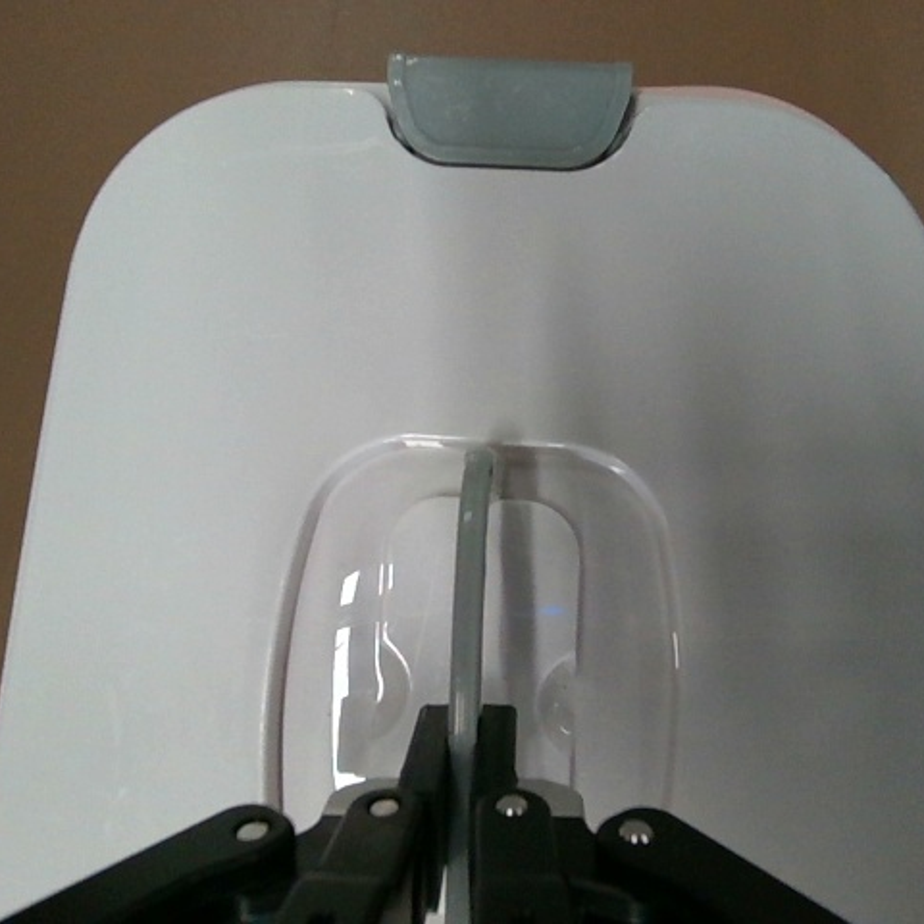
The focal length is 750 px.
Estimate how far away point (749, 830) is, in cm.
17.5
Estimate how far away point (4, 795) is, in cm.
16.8
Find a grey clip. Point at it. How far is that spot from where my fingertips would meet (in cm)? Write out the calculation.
Where the fingertips would meet: at (465, 752), depth ≈ 16.4 cm
Grey clip: at (464, 110), depth ≈ 19.9 cm
Forward = object depth − fingertip depth = 19.9 − 16.4 = 3.5 cm
Right of the fingertips ≈ -0.2 cm
Down from the fingertips ≈ -15.9 cm
Total distance = √(forward² + right² + down²) = √(3.5² + (-0.2)² + (-15.9)²) = 16.3 cm
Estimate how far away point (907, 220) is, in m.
0.190
